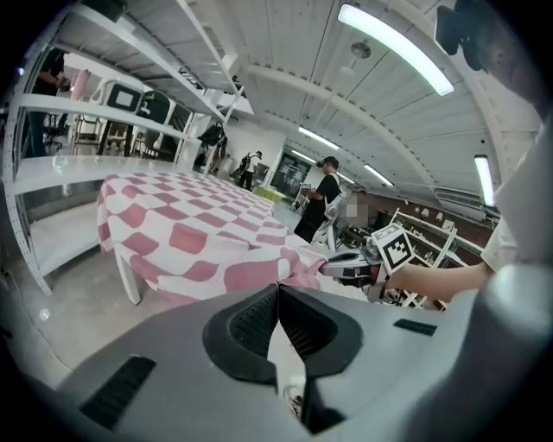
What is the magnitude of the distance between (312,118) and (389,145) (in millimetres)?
2017

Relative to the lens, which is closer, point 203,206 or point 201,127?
point 203,206

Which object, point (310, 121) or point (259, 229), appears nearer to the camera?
point (259, 229)

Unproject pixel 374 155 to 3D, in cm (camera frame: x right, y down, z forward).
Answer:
(279.8, -182.0, 299.5)

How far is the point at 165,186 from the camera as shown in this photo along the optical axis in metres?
0.407

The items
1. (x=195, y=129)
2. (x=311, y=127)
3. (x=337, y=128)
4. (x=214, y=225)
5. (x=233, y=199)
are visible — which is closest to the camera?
(x=214, y=225)

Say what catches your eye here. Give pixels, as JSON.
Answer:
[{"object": "table", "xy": [129, 274]}]

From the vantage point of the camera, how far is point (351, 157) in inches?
148.58

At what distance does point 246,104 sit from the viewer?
3310mm

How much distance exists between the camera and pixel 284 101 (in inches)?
101.49

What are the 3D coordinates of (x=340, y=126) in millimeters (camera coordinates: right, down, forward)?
(1584, -2300, 2628)

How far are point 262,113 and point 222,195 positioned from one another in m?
4.262

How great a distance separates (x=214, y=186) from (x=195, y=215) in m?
0.455

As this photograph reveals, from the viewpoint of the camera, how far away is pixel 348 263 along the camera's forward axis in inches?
9.35

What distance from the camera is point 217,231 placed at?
30.9 centimetres

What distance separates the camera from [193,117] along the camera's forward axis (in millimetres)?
1474

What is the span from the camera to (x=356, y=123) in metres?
2.216

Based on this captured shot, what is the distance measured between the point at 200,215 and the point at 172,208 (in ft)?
0.263
